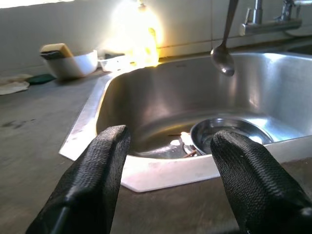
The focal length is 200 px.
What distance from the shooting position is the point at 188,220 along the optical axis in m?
0.11

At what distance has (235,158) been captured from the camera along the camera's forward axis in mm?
79

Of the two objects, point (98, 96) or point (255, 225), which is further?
point (98, 96)

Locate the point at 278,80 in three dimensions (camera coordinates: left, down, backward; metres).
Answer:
(-0.293, -0.090, -0.481)

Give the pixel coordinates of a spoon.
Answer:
(223,53)

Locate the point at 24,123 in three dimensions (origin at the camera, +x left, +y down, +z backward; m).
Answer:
(0.184, 0.009, -0.274)

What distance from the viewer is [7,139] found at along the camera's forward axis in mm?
234

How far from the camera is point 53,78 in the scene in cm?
52.5

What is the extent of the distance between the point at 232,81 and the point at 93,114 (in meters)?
0.42

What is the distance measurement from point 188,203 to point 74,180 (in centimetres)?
7.7

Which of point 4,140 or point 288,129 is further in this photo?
point 288,129

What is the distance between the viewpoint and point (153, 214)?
113 mm

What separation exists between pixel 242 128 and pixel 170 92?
0.748 feet

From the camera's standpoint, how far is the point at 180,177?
13.5 centimetres

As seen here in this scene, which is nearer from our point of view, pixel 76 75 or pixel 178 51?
pixel 76 75

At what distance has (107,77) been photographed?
1.538ft

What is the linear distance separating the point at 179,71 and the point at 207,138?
0.23m

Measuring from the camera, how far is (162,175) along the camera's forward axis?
0.14 meters
